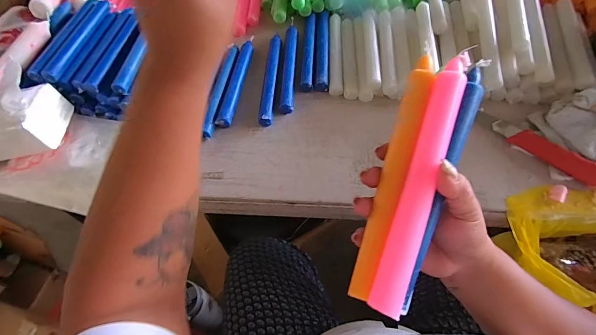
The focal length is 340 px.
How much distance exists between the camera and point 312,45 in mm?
590

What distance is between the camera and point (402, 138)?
0.891 ft

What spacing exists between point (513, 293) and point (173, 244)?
28.5 centimetres

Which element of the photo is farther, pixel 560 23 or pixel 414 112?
pixel 560 23

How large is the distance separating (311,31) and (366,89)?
178mm

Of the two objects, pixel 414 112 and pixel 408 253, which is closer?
pixel 408 253

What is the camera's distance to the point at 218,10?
23.6 cm

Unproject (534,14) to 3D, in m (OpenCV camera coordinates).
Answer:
(0.374, -0.243, 0.534)

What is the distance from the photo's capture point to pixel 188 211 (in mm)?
275

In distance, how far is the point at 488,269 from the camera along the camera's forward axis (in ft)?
0.924

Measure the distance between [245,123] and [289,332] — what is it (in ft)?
1.050

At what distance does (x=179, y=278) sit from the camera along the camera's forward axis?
28.0 cm

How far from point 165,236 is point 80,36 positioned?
0.490 m

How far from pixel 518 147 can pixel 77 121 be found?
662mm

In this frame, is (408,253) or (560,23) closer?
(408,253)

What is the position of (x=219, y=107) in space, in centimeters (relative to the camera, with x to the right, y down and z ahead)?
(-12.2, -9.3, 52.3)

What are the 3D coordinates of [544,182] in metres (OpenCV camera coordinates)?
(0.318, 0.019, 0.436)

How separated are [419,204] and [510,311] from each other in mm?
135

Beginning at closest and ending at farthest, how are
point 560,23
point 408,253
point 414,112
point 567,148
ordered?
point 408,253, point 414,112, point 567,148, point 560,23

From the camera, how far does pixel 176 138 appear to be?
0.848 feet

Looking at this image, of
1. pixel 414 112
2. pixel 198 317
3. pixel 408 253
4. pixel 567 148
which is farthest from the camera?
pixel 198 317

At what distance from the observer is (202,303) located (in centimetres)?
87.3

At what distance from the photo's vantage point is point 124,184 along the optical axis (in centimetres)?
25.1
